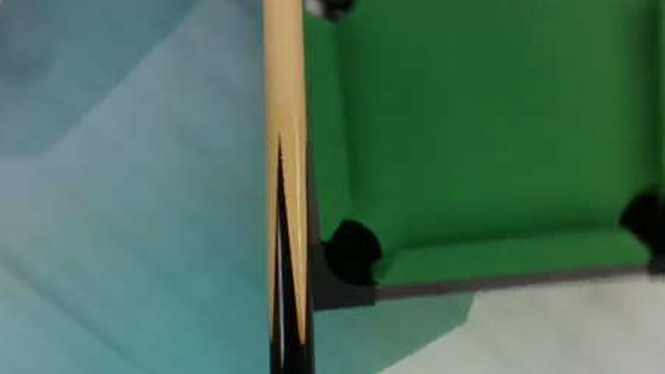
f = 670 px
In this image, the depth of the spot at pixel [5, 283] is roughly 438 mm.
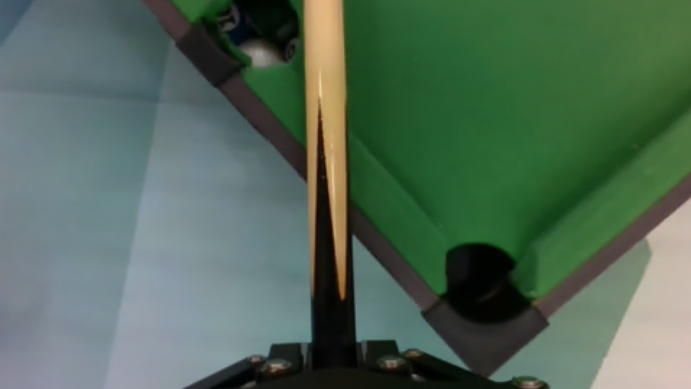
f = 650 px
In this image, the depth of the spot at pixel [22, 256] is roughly 339 mm.
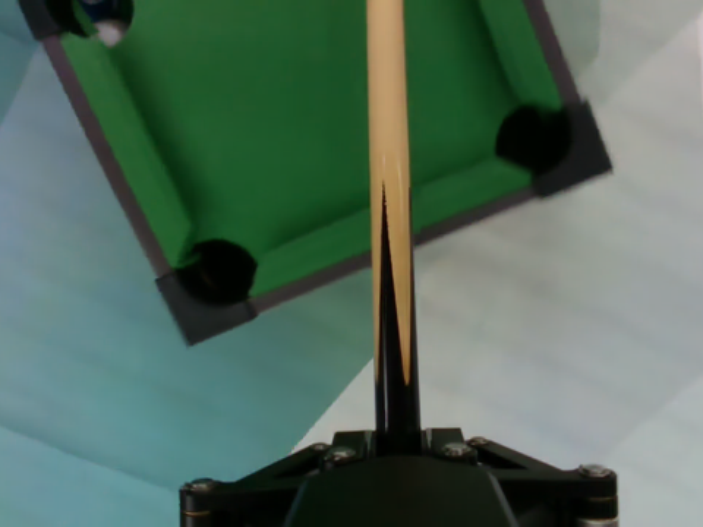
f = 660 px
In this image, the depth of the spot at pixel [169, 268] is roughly 344 mm.
